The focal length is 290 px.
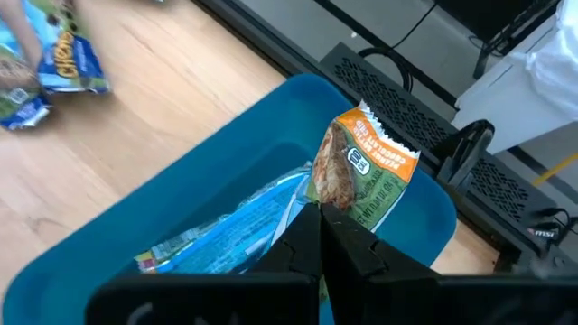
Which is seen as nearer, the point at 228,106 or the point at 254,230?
the point at 254,230

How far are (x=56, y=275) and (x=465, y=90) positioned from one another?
178.9 centimetres

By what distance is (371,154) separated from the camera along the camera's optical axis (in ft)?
0.373

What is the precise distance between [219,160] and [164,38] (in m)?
0.135

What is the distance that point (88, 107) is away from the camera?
0.208 meters

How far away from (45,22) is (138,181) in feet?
0.427

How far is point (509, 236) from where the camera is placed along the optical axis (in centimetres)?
22.1

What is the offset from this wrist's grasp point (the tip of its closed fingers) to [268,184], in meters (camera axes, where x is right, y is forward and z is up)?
(-0.026, 0.099, 0.004)

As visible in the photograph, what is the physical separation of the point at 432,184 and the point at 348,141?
3.13 inches

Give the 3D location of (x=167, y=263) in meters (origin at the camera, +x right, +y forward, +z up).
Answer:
(-0.074, 0.175, -0.060)

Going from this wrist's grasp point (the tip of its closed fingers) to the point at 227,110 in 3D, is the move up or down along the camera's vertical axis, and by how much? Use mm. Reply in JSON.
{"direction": "up", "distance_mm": 61}

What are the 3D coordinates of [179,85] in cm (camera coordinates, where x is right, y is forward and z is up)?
(-8.8, 23.0, 6.2)

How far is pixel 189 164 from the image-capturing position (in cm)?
15.7

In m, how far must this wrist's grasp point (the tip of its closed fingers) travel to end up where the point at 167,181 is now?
0.088

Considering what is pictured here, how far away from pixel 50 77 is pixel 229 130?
0.132 metres

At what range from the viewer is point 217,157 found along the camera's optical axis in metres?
0.175

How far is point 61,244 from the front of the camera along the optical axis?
0.121 metres

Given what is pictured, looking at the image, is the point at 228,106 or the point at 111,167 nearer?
the point at 111,167

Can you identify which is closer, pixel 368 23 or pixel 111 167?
pixel 111 167

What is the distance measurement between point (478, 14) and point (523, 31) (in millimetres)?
238

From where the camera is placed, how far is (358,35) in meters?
1.507

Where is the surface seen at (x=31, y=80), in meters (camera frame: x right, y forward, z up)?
(-0.168, 0.187, 0.054)

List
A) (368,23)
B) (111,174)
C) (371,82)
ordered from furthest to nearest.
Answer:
(368,23) → (371,82) → (111,174)

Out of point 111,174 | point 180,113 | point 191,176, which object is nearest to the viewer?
point 191,176

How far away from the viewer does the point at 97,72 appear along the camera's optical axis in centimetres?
20.6

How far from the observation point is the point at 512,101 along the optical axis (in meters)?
1.042

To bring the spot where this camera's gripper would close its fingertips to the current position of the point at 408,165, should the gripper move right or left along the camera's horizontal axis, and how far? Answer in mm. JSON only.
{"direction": "right", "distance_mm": 36}
